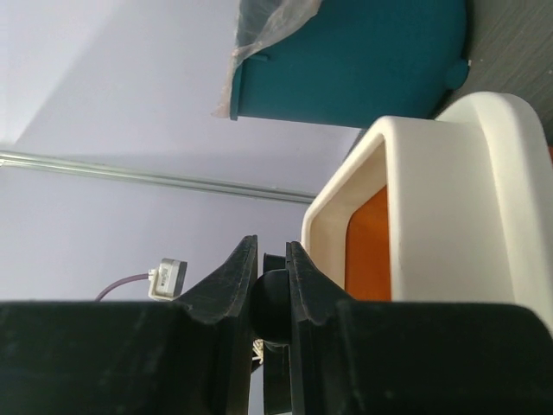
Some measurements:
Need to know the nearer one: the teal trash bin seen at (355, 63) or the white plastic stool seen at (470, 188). the white plastic stool
